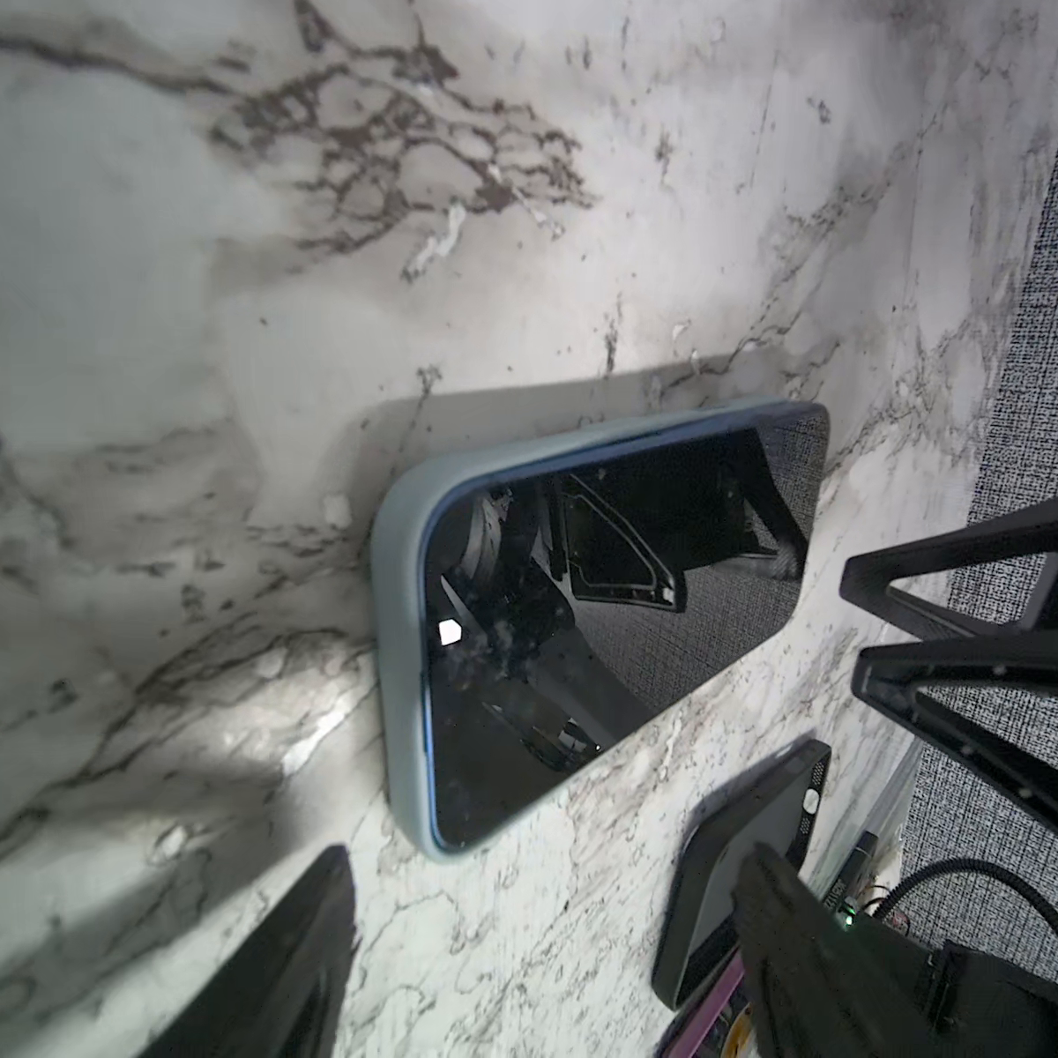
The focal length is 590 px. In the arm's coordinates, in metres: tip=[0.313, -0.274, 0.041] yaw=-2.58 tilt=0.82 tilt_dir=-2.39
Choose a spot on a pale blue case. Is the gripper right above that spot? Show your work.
Pale blue case: pixel (397, 588)
Spot straight below the gripper: (455, 817)
Gap right in the image: about -0.006 m
Gap up in the image: about 0.043 m
Image right, in the arm's axes = (cos(yaw), sin(yaw)) = (cos(-2.58), sin(-2.58)) = (-0.846, -0.533)
Image up, in the arm's axes = (-sin(yaw), cos(yaw)) = (0.533, -0.846)
Move = gap right * image right + gap up * image up = -0.006 * (-0.846, -0.533) + 0.043 * (0.533, -0.846) = (0.028, -0.033) m
Goal = tip + move = (0.313, -0.274) + (0.028, -0.033) = (0.341, -0.307) m
Distance to move = sqrt(0.028^2 + (-0.033)^2) = 0.043 m
Lined up (within 0.02 m)? 0.043 >= 0.02, so no
